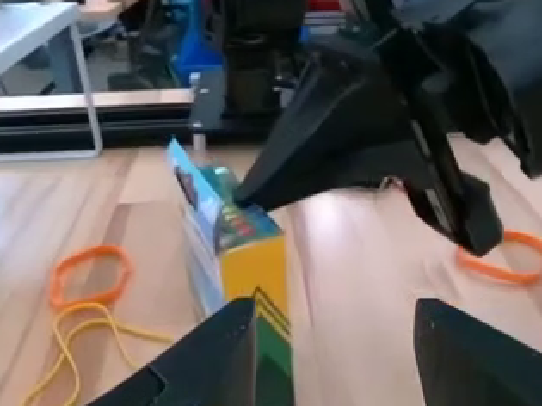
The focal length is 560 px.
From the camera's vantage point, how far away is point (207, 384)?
0.230ft

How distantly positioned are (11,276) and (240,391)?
0.33 m

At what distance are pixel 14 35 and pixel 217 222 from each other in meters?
0.24

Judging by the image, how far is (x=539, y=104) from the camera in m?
0.18

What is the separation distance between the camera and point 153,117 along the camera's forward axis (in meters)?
0.57

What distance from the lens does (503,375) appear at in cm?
7.0

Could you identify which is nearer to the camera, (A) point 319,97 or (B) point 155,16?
(A) point 319,97

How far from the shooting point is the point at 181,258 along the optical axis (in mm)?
376

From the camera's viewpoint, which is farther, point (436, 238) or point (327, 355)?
point (436, 238)

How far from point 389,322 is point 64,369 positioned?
177 mm

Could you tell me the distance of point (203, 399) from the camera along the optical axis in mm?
67

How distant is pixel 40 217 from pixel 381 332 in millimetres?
278

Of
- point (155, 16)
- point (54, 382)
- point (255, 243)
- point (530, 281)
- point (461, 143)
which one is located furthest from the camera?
point (155, 16)

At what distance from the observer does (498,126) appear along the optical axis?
214 mm

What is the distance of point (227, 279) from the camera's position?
20.9cm

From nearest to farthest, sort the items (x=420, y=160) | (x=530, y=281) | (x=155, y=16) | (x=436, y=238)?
(x=420, y=160) < (x=530, y=281) < (x=436, y=238) < (x=155, y=16)

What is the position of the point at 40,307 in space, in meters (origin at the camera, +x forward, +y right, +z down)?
(0.336, -0.138, 0.063)

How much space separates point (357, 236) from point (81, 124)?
310 millimetres

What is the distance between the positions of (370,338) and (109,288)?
0.17 metres

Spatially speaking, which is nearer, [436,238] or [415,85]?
[415,85]

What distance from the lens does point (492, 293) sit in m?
0.33

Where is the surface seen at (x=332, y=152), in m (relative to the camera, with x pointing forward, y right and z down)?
(0.230, 0.026, -0.021)

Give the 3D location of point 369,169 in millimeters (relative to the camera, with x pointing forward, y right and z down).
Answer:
(235, 42, -14)
